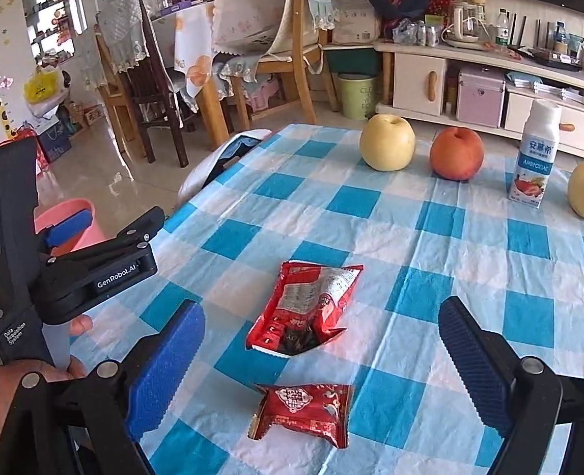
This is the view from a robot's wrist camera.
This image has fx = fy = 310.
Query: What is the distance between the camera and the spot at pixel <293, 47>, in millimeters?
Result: 1248 millimeters from the camera.
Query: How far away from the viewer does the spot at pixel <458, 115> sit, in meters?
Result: Somewhere near 1.200 meters.
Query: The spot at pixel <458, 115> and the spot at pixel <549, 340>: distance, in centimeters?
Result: roughly 130.2 centimeters
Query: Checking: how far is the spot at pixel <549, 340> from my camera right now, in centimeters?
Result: About 19.8 centimeters from the camera.
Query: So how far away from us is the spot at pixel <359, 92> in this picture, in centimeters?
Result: About 149.6 centimeters from the camera.
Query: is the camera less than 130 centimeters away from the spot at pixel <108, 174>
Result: No
